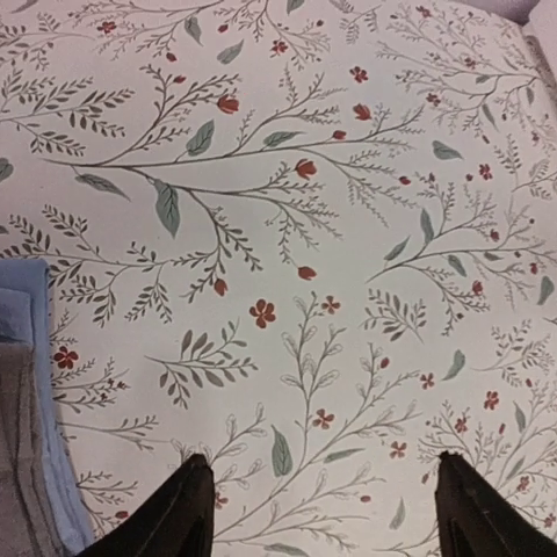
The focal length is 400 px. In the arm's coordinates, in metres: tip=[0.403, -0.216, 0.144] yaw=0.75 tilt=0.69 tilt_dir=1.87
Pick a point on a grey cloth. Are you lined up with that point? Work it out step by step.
Grey cloth: pixel (19, 498)
Where the gripper would land if lowered straight down: (243, 396)
Offset right in the image ≈ -0.122 m
Offset up in the image ≈ -0.049 m
Image right, in the arm's axes = (cos(yaw), sin(yaw)) = (cos(0.75), sin(0.75)) = (0.732, 0.682)
Image up, in the arm's axes = (-sin(yaw), cos(yaw)) = (-0.682, 0.732)
Move = offset right × image right + offset up × image up = -0.122 × (0.732, 0.682) + (-0.049) × (-0.682, 0.732) = (-0.056, -0.119) m
New position = tip + move = (0.403, -0.216) + (-0.056, -0.119) = (0.347, -0.335) m
Distance to move = √((-0.056)² + (-0.119)²) = 0.132 m
Lined up (within 0.02 m)? 0.132 ≥ 0.02, so no
